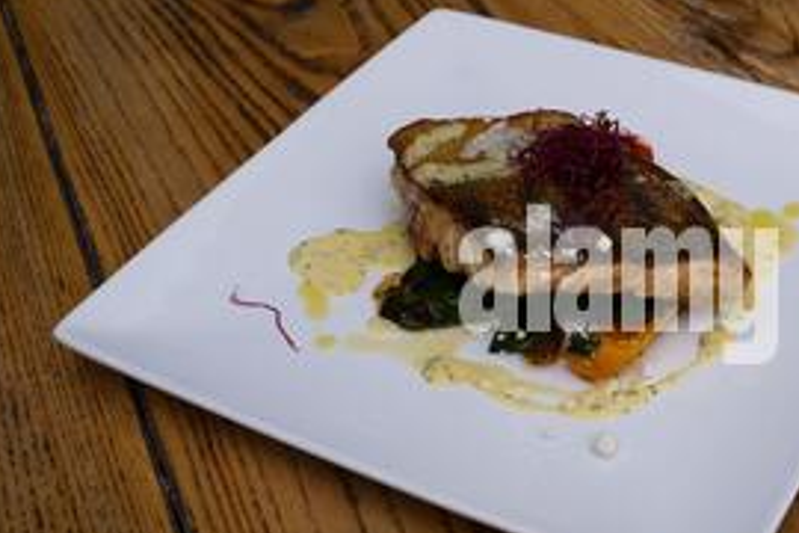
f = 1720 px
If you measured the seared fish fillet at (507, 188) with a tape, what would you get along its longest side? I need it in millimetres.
127 millimetres
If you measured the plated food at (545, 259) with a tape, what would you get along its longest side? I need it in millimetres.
166 millimetres
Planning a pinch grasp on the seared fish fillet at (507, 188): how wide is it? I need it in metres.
0.064 metres
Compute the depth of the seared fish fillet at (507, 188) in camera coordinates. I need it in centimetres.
59.8 centimetres
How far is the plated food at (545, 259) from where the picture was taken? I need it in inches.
22.5 inches
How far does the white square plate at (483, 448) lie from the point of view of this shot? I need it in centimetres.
53.2 centimetres
